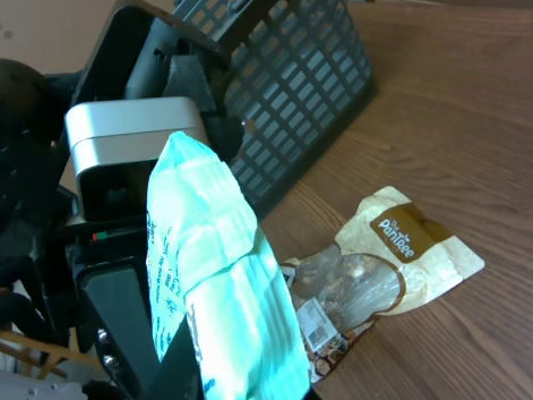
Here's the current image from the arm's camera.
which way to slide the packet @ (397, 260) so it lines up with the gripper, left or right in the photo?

left

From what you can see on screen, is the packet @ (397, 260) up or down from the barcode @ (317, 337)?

up

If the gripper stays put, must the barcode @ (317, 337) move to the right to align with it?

no

